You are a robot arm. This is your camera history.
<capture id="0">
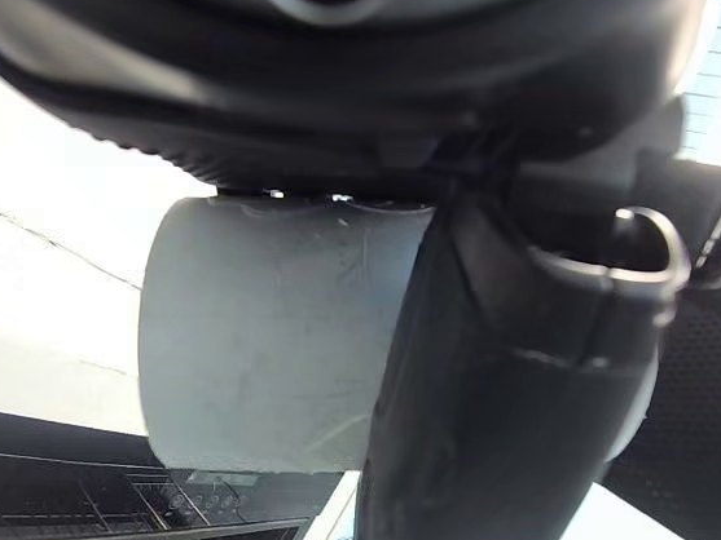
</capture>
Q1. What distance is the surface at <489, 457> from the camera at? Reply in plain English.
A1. From the lens, the surface at <489, 457> is about 58 millimeters away.

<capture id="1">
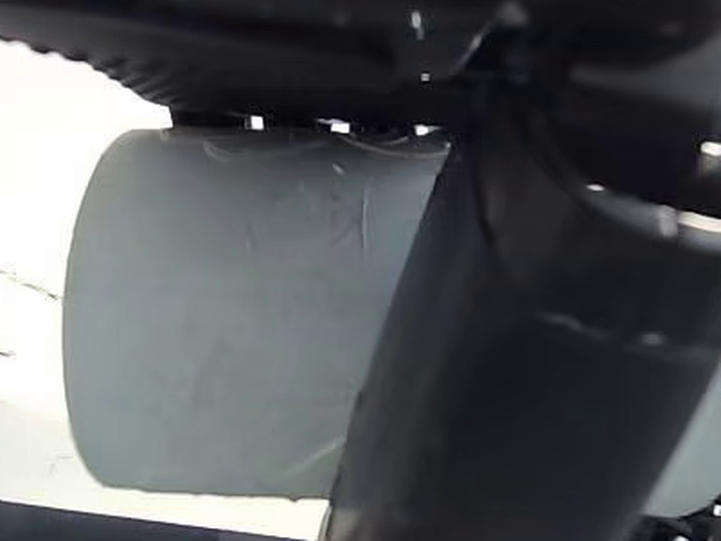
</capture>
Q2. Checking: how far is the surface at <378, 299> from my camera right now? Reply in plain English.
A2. The surface at <378, 299> lies at roughly 72 millimeters from the camera.

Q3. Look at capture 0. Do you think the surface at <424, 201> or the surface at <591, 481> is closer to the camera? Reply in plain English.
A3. Comparing how far the surface at <424, 201> and the surface at <591, 481> are from the camera, the nearer is the surface at <591, 481>.

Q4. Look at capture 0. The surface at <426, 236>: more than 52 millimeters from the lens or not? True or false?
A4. true

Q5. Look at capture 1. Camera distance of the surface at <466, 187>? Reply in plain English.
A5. From where the picture was taken, the surface at <466, 187> is about 57 millimeters away.

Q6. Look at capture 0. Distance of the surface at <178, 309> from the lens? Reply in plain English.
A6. The estimated depth of the surface at <178, 309> from the camera is 76 millimeters.

